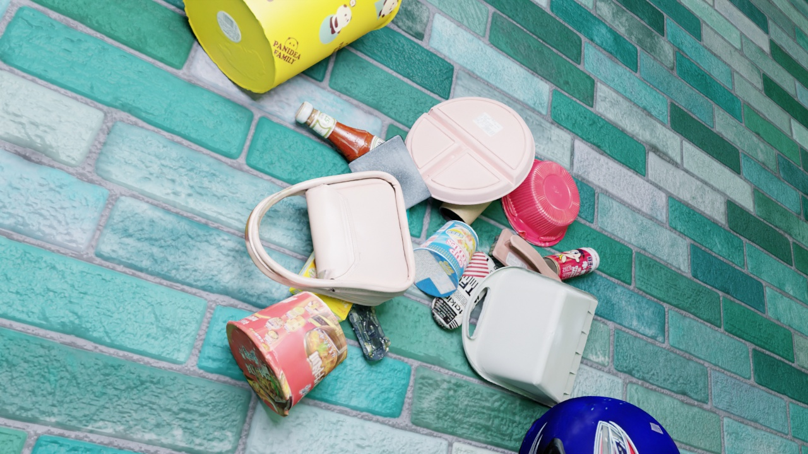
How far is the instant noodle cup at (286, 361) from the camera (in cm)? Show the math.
Edge pixels: (231, 321), (286, 415)
True size ~ 14.2 cm
Size in the image = sqrt((286 - 231)**2 + (415 - 321)**2) = 109 px
Focal length ~ 580 px
Distance from the camera = focal length * true size / size in the image = 580 * 14.2 / 109 = 75.6 cm
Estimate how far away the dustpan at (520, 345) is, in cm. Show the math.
Edge pixels: (463, 309), (583, 353)
True size ~ 22.4 cm
Size in the image = sqrt((583 - 463)**2 + (353 - 309)**2) = 128 px
Distance from the camera = focal length * true size / size in the image = 580 * 22.4 / 128 = 101.5 cm
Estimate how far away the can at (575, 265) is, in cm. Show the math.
Edge pixels: (551, 268), (599, 256)
True size ~ 9.9 cm
Size in the image = sqrt((599 - 551)**2 + (268 - 256)**2) = 49 px
Distance from the camera = focal length * true size / size in the image = 580 * 9.9 / 49 = 117.2 cm
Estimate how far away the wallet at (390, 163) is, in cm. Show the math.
Edge pixels: (374, 147), (409, 209)
True size ~ 11.4 cm
Size in the image = sqrt((409 - 374)**2 + (209 - 147)**2) = 71 px
Distance from the camera = focal length * true size / size in the image = 580 * 11.4 / 71 = 93.1 cm
